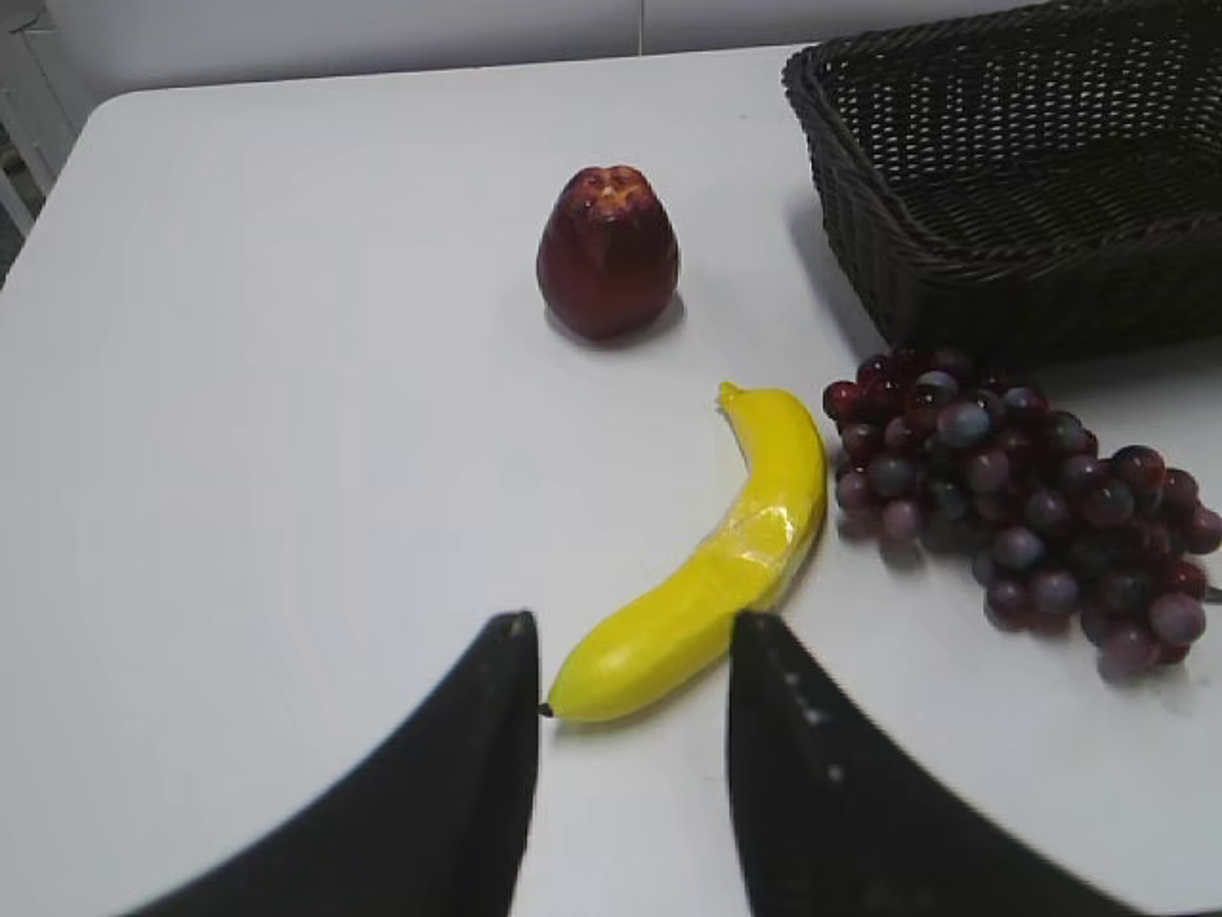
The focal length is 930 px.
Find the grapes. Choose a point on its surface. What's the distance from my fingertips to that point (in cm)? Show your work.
Where the fingertips would meet: pixel (634, 684), depth: about 12.0 cm
Grapes: pixel (1022, 497), depth: about 36.3 cm
Ahead = object depth - fingertip depth = 36.3 - 12.0 = 24.3 cm
Right of the fingertips: about 15.4 cm
Down from the fingertips: about -0.7 cm
Total distance = sqrt(ahead^2 + right^2 + down^2) = sqrt(24.3^2 + 15.4^2 + (-0.7)^2) = 28.8 cm
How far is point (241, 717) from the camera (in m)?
0.365
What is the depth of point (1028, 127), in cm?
53.1
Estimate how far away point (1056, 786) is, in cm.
33.9
